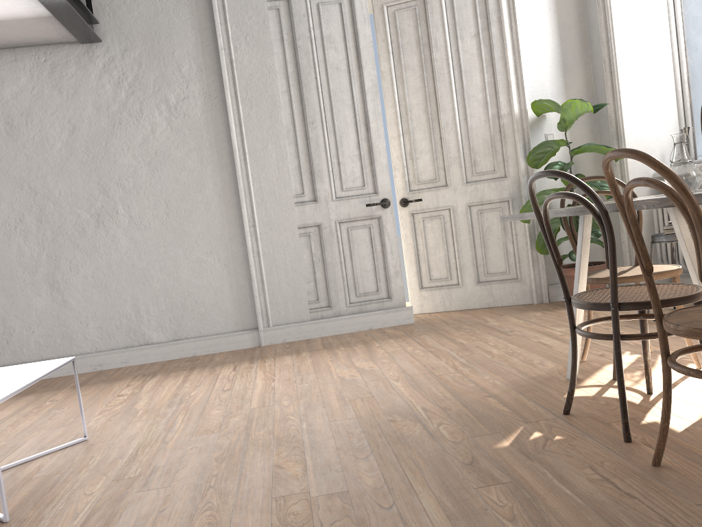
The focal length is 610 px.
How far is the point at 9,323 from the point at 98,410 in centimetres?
172

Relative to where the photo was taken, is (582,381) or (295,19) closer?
(582,381)

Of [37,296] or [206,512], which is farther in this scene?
[37,296]

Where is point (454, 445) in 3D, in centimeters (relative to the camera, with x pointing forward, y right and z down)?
(216, 37, 63)

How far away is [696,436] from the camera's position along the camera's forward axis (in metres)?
1.96

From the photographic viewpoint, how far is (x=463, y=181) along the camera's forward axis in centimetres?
513

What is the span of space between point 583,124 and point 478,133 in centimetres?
87

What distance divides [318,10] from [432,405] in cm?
343

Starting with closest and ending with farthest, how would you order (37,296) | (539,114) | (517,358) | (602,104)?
(517,358)
(602,104)
(37,296)
(539,114)

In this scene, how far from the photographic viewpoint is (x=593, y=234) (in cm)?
451

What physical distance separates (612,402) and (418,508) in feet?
3.56

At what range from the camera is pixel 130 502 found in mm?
2033

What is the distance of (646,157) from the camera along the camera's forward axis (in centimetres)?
144

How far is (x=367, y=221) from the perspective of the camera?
4.90 meters

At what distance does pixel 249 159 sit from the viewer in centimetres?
473

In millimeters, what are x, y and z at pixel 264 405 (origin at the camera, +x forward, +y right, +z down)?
(3016, -430, 680)

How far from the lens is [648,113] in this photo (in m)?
4.71

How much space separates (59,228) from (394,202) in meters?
41.8

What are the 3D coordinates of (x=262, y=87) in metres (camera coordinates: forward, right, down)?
(4.72, -0.69, -1.40)

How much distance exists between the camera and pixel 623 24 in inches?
183

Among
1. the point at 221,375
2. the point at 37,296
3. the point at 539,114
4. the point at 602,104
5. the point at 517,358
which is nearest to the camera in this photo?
the point at 517,358

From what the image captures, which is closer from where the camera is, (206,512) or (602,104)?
(206,512)

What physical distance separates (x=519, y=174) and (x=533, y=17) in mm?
1276
